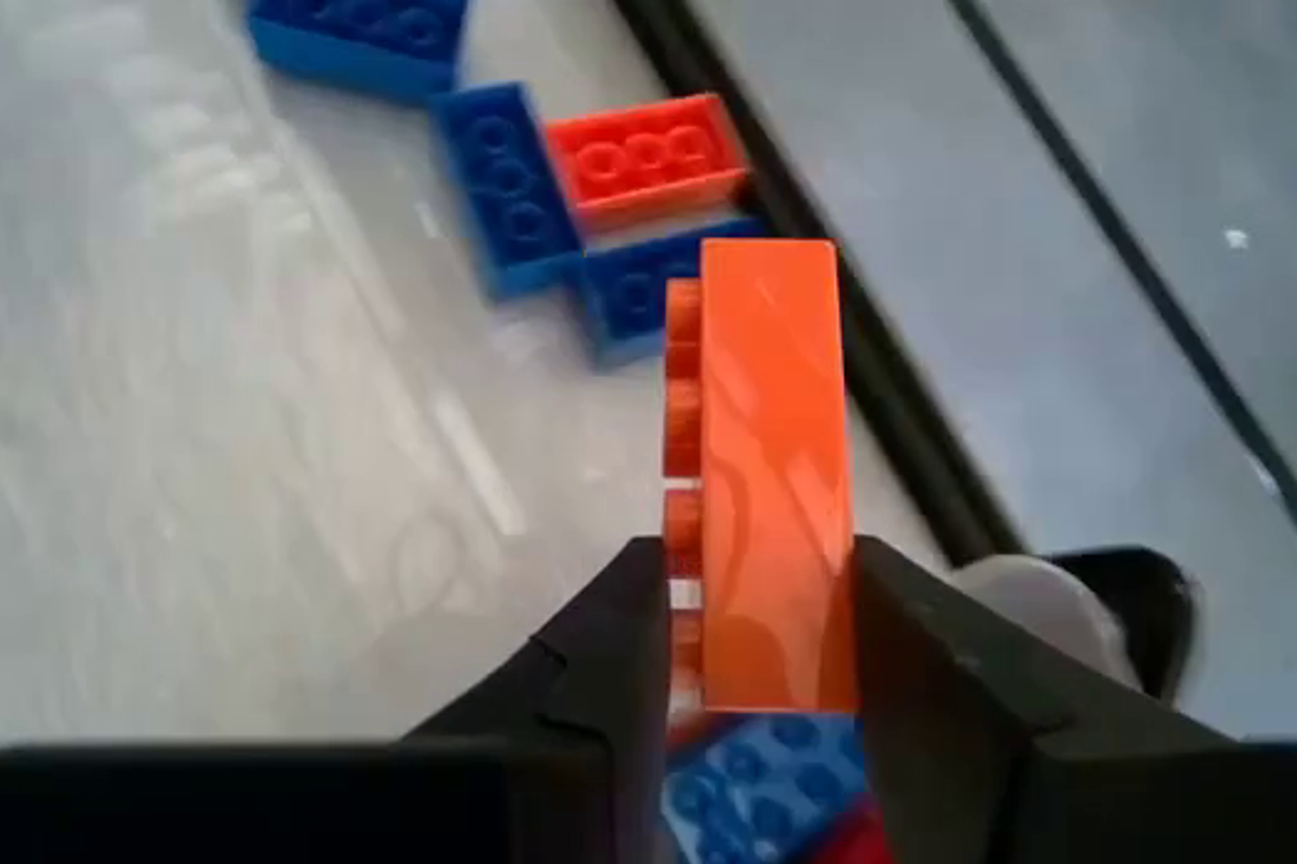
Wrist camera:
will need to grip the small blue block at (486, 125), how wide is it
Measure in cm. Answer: 2.9cm
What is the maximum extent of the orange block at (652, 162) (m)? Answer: I'd put the orange block at (652, 162) at 0.062m.
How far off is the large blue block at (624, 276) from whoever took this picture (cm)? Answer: Approximately 26.2cm.
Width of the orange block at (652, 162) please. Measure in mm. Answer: 37mm or so.
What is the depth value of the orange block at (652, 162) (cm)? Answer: Maybe 28.0cm.
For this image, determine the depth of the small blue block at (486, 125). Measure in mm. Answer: Maybe 258mm.
